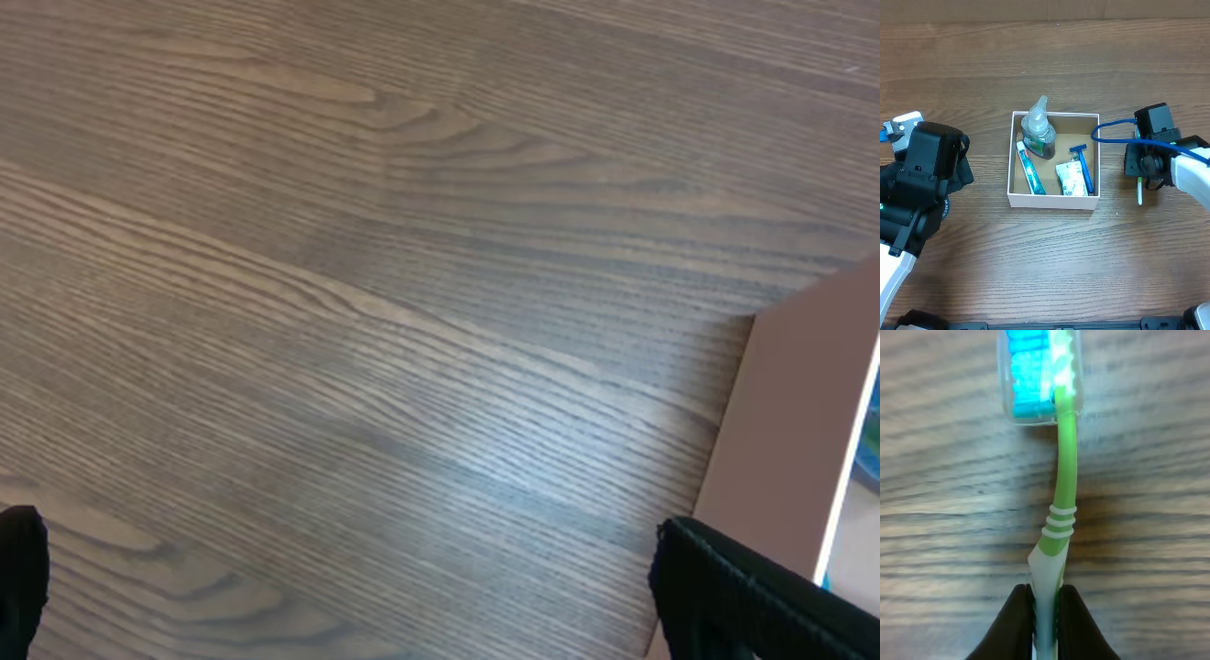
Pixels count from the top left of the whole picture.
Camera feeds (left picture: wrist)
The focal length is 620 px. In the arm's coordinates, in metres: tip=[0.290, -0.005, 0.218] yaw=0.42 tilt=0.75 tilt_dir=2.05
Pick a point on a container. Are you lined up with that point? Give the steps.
Container: pixel (793, 434)
Spot straight below the gripper: (381, 516)
Error right in the image ≈ 0.166 m
Error up in the image ≈ 0.032 m
Image right, in the arm's axes = (cos(yaw), sin(yaw)) = (cos(0.42), sin(0.42)) = (0.913, 0.408)
Image up, in the arm's axes = (-sin(yaw), cos(yaw)) = (-0.408, 0.913)
Move = error right × image right + error up × image up = 0.166 × (0.913, 0.408) + 0.032 × (-0.408, 0.913) = (0.139, 0.097) m
New position = tip + move = (0.290, -0.005) + (0.139, 0.097) = (0.429, 0.092) m
Length of the move = √(0.139² + 0.097²) = 0.169 m
Lined up (within 0.02 m)? 0.169 ≥ 0.02, so no
